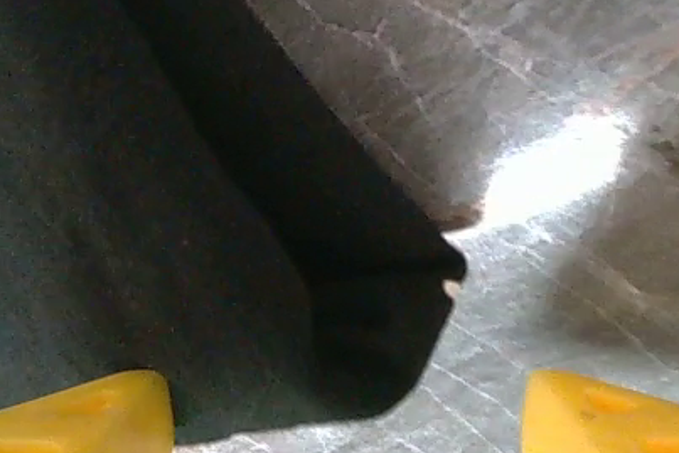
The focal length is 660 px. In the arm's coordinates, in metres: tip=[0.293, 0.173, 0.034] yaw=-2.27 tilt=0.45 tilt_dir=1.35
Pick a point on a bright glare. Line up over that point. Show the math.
Bright glare: at (566, 165)
Spot straight below the gripper: (377, 335)
Error right in the image: about 0.021 m
Error up in the image: about 0.034 m
Image right, in the arm's axes = (cos(yaw), sin(yaw)) = (cos(-2.27), sin(-2.27)) = (-0.644, -0.765)
Image up, in the arm's axes = (-sin(yaw), cos(yaw)) = (0.765, -0.644)
Move = error right * image right + error up * image up = 0.021 * (-0.644, -0.765) + 0.034 * (0.765, -0.644) = (0.012, -0.038) m
New position = tip + move = (0.293, 0.173) + (0.012, -0.038) = (0.305, 0.135) m
Distance to move = sqrt(0.012^2 + (-0.038)^2) = 0.040 m
Lined up before the move (within 0.02 m)? 0.040 >= 0.02, so no
